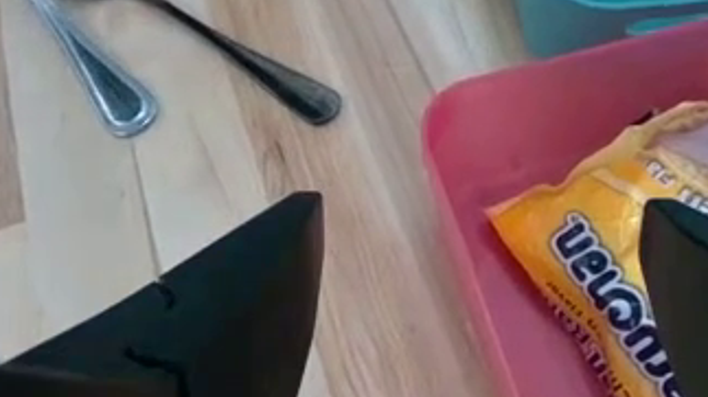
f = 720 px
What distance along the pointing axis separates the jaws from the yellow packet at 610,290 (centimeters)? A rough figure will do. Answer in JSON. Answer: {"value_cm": 9}
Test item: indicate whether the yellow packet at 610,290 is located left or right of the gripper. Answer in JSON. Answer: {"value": "right"}
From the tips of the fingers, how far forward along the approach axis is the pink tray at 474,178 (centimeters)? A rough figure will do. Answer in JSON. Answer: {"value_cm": 14}
